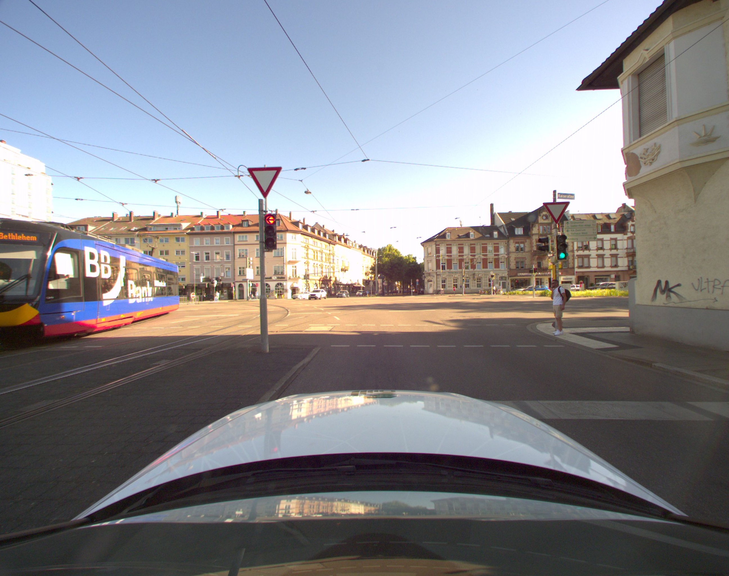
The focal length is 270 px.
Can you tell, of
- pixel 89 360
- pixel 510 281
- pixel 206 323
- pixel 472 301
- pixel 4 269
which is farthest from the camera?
pixel 510 281

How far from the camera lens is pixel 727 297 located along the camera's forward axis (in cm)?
564

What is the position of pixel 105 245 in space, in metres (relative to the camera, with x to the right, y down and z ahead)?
(-9.06, -1.37, 9.37)

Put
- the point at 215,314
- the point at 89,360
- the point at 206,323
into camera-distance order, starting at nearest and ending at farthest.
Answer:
the point at 89,360, the point at 206,323, the point at 215,314

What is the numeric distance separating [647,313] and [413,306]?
1350 centimetres

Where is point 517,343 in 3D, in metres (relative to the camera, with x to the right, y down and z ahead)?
(3.96, 1.50, 7.29)

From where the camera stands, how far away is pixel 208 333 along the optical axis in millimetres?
9139

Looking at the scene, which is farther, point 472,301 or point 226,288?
point 226,288

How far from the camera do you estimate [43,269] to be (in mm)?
8567

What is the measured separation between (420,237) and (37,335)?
68.4 feet

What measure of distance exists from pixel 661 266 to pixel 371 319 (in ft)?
30.7

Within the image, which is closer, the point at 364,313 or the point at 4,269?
the point at 4,269

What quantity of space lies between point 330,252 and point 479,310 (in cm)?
6136

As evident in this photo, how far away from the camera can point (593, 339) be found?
24.3 feet

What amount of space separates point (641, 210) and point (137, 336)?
15.6 meters

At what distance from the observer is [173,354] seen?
6121 millimetres

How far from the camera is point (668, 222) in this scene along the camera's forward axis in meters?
6.69

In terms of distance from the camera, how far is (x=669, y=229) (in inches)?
264

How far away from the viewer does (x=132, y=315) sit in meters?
11.3

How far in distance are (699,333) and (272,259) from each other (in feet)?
195

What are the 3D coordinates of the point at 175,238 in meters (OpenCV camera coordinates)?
(-41.95, -10.25, 58.83)

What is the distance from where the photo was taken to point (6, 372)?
494cm

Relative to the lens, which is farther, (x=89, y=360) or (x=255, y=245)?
(x=255, y=245)
